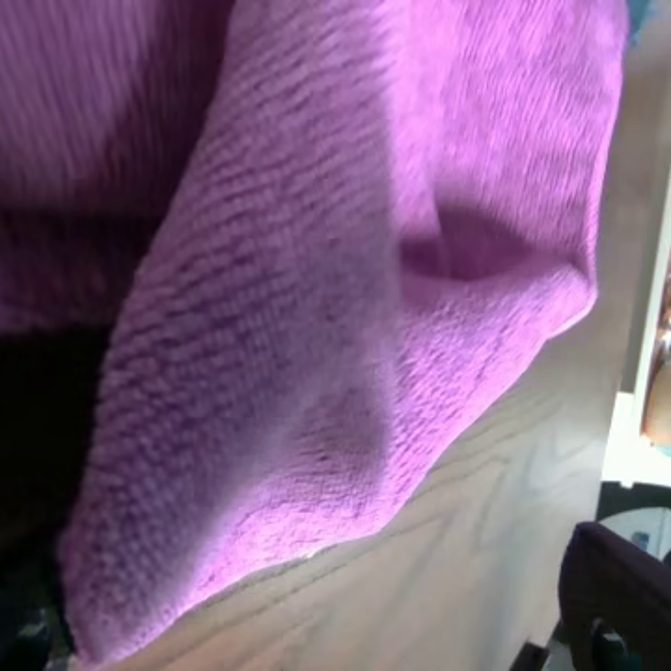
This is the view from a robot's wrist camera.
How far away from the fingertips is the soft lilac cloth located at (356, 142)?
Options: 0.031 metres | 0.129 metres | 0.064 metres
0.064 metres
